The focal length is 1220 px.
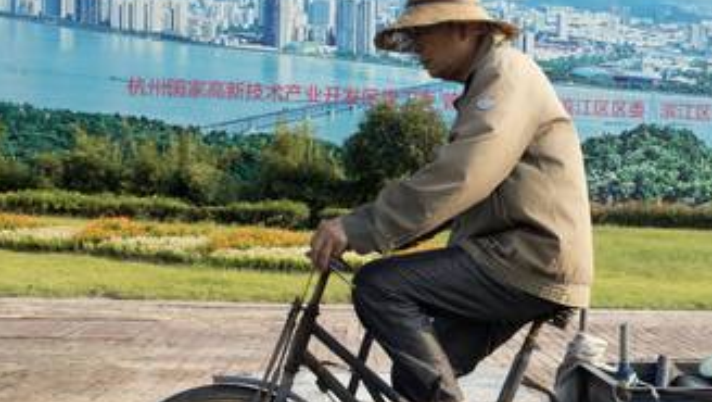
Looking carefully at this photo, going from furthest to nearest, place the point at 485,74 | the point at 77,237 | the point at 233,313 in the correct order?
the point at 77,237, the point at 233,313, the point at 485,74

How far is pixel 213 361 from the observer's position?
847cm

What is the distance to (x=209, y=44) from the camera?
55.3ft

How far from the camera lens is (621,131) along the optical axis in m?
17.5

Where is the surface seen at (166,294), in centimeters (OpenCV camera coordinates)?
(-205, 101, 1352)

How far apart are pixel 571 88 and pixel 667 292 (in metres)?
4.25

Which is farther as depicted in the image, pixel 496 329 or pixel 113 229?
pixel 113 229

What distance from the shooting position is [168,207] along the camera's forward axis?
636 inches

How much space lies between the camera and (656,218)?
17151mm

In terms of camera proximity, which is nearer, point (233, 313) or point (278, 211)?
point (233, 313)

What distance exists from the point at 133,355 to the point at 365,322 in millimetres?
5339

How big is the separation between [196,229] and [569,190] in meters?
12.6

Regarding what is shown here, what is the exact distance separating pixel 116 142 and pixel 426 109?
4.15 meters

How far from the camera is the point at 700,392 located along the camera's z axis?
3389 millimetres

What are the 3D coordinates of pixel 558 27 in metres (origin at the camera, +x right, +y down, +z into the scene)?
(2.96, -2.53, 17.56)

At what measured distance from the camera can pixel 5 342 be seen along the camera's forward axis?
30.4ft

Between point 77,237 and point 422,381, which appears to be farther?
point 77,237

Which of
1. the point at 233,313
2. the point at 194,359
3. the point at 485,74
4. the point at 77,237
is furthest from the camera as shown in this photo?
the point at 77,237

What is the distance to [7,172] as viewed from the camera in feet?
53.4

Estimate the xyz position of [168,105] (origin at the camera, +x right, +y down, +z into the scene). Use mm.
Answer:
(-2507, -1284, 16534)

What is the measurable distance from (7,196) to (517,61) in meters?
13.6

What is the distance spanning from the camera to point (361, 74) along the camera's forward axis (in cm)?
1709

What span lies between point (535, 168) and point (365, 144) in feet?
42.4
